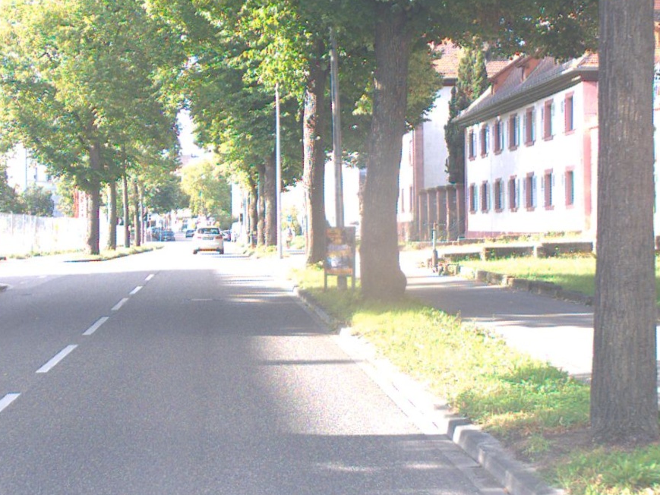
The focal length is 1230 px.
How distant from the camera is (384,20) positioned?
17.7 m

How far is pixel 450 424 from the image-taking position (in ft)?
30.5

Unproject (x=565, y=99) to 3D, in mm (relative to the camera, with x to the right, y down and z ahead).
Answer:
(9929, -5974, 52625)

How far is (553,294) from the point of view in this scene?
864 inches

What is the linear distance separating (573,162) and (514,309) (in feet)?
112

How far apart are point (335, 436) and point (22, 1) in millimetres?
48290

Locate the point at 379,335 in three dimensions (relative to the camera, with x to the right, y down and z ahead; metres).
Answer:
(0.58, 1.00, 14.72)

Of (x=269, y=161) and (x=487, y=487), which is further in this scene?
(x=269, y=161)

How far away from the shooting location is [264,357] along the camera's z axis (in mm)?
14004

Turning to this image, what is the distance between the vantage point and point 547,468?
23.9ft

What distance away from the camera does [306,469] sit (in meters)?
7.70

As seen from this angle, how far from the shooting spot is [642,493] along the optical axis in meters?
6.42

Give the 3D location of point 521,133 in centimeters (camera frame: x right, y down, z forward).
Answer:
(925, -525, 6009)

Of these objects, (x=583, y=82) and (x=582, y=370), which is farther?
(x=583, y=82)

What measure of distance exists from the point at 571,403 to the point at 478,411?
26.2 inches

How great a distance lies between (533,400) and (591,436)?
5.06 feet

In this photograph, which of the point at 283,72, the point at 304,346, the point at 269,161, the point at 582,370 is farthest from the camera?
the point at 269,161

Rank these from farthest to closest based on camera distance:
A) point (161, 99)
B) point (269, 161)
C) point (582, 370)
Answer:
point (161, 99) > point (269, 161) > point (582, 370)

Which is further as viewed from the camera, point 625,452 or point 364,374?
point 364,374

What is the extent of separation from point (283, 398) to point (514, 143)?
52591 millimetres

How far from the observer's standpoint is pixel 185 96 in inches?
2518

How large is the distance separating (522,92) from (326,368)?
153 feet

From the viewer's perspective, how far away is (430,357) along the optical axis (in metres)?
12.4
